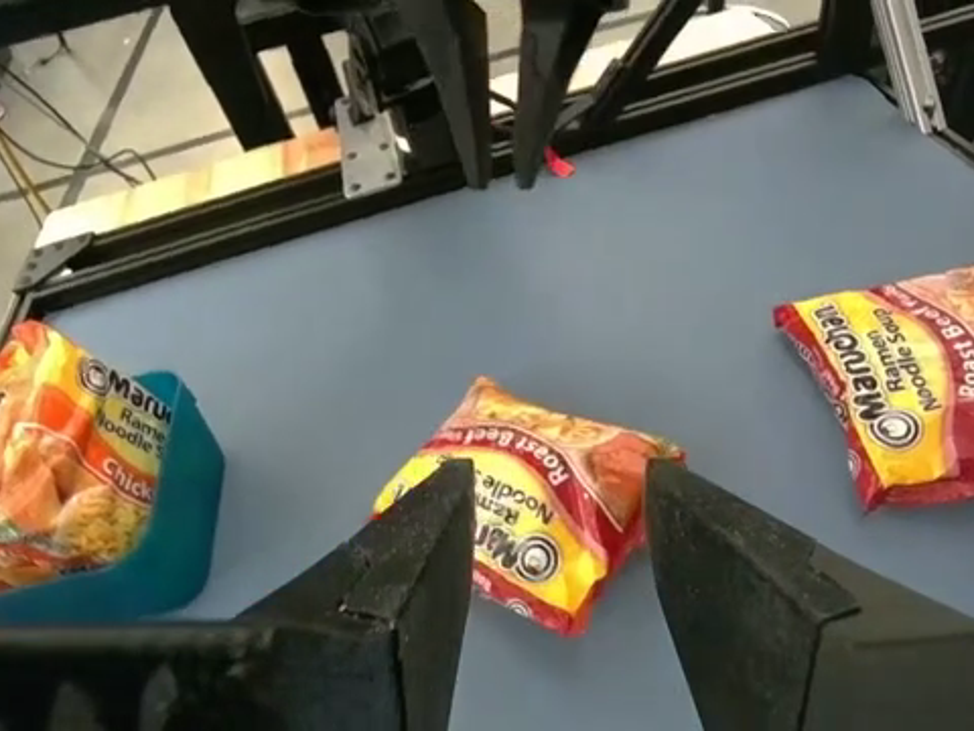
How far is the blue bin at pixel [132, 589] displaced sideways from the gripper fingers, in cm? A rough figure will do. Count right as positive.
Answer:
-19
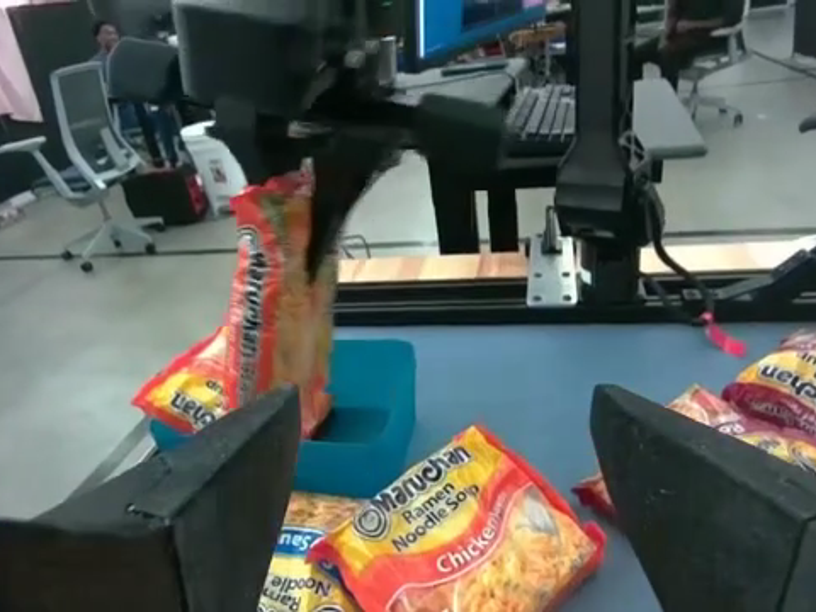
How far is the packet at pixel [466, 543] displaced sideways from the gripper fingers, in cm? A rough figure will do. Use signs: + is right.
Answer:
3
